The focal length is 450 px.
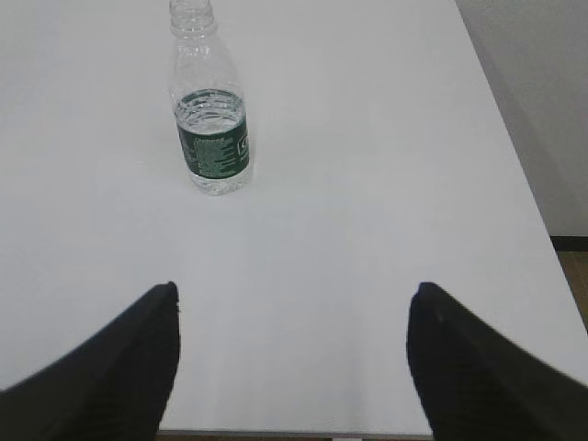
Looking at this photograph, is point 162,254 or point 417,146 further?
point 417,146

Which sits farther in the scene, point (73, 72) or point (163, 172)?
point (73, 72)

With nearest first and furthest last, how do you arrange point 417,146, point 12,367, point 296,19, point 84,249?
point 12,367 < point 84,249 < point 417,146 < point 296,19

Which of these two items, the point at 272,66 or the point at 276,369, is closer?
the point at 276,369

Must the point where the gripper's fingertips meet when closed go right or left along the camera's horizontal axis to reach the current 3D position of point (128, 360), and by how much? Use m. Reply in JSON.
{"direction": "left", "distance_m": 0.031}

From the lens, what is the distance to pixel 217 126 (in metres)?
0.358

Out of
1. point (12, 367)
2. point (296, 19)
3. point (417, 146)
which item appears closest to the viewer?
point (12, 367)

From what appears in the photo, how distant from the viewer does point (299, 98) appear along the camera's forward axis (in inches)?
20.29

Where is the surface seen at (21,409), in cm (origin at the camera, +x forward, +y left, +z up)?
(6.6, 4.0, -3.0)

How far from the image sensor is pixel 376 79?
0.540m

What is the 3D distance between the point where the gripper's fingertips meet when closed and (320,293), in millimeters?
251

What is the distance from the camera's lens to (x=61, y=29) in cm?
57.8

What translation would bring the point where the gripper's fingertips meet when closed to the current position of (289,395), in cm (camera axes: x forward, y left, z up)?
(19.7, 0.3, -10.9)

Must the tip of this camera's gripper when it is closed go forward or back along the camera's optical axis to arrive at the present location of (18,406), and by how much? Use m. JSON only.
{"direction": "back", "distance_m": 0.054}

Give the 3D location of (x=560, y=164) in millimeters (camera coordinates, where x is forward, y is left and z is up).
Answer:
(987, -575, 85)

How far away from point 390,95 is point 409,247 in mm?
208

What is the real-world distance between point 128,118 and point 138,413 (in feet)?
1.451

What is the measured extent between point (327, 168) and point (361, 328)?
168mm

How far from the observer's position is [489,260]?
38.9 cm

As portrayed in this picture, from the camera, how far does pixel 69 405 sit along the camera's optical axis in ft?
0.221

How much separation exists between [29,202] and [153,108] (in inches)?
6.21

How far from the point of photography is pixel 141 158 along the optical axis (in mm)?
453

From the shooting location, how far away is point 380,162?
458 mm

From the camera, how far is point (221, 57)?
346 mm

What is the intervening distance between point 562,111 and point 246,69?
0.644m

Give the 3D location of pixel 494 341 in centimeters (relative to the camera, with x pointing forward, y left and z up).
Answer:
(8.5, -3.7, -2.6)

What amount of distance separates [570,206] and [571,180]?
11.3cm
